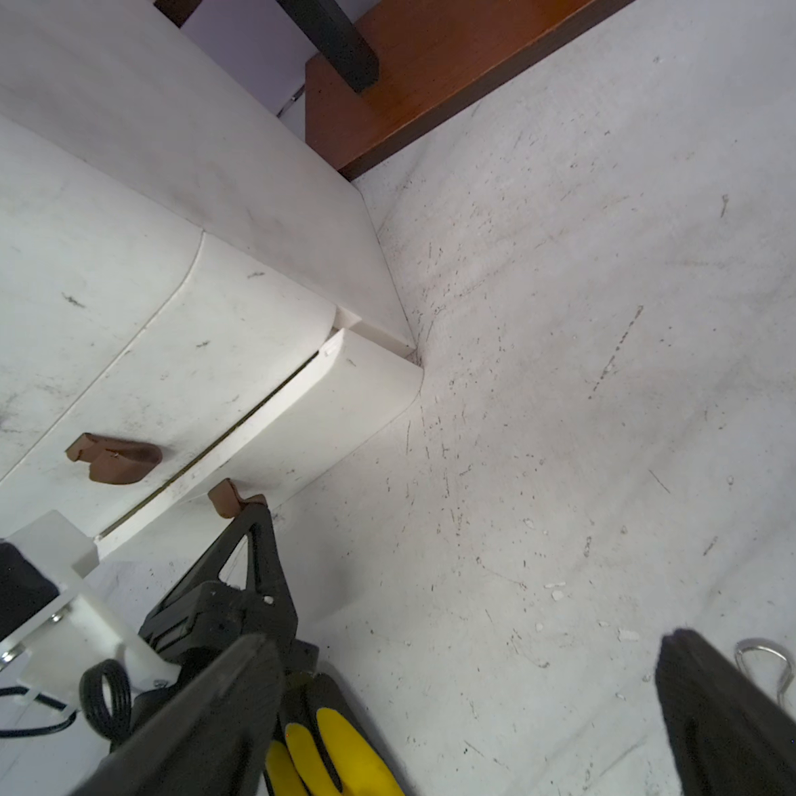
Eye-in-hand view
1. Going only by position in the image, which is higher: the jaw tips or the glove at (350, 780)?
The jaw tips are higher in the image.
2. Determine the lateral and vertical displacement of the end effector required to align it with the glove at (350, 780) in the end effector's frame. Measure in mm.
To center the glove at (350, 780) on the tool axis, the gripper moves 62 mm to the left and 199 mm down.
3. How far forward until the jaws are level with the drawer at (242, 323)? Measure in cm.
Looks like 14.1 cm.
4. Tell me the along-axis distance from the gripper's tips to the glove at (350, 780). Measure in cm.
7.3 cm more.
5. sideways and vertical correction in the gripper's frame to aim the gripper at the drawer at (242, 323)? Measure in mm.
It's 104 mm to the left and 21 mm up.
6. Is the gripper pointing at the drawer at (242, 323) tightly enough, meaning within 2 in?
No
